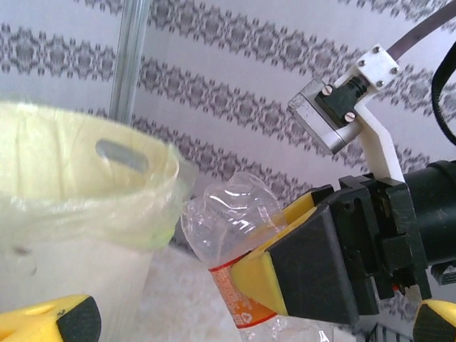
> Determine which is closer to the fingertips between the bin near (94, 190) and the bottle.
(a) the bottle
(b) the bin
a
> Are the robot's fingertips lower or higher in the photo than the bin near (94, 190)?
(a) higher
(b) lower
b
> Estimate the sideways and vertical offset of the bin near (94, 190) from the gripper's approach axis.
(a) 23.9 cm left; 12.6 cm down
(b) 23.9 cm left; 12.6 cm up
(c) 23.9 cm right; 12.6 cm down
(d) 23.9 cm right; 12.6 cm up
a
